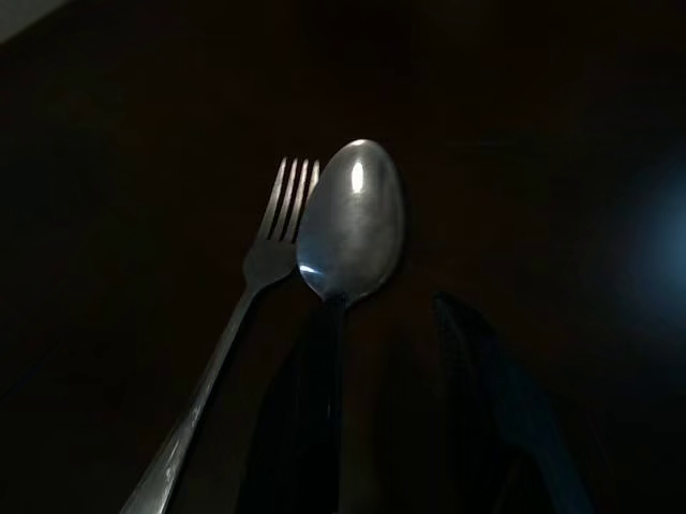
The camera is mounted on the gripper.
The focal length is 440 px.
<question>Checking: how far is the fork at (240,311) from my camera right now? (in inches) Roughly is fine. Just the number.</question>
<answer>6</answer>
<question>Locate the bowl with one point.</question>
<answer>Not found.</answer>
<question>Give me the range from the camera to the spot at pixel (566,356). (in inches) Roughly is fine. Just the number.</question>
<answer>5</answer>
